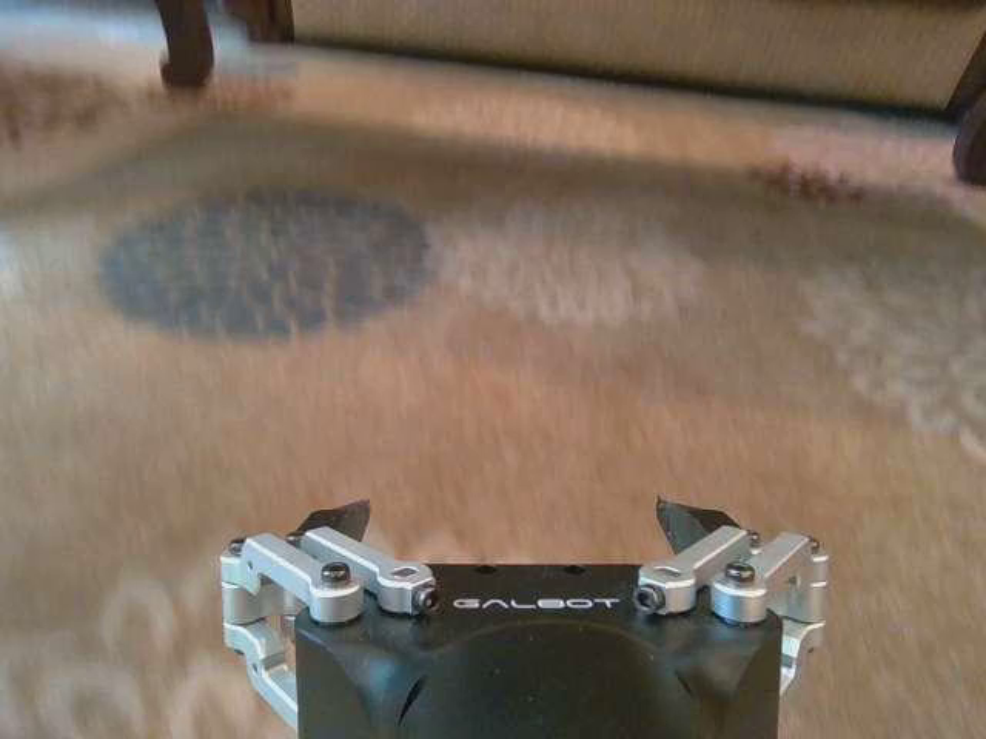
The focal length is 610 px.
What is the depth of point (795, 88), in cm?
146.9
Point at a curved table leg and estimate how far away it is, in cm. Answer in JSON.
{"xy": [187, 68], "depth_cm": 119.3}
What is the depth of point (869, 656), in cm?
34.2
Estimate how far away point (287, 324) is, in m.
0.57
